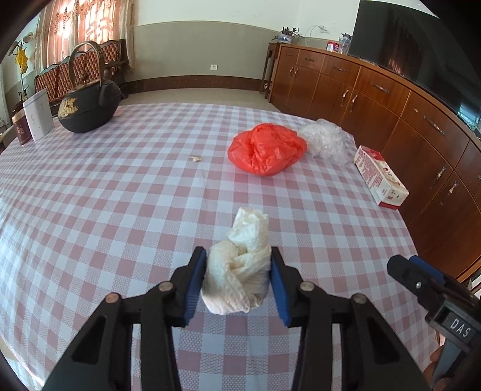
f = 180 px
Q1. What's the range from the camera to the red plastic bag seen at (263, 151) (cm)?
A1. 17.7 cm

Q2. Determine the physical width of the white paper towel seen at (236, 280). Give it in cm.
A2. 3.6 cm

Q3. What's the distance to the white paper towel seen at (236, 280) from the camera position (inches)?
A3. 3.5 in

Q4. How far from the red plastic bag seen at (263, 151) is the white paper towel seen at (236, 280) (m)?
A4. 0.130 m

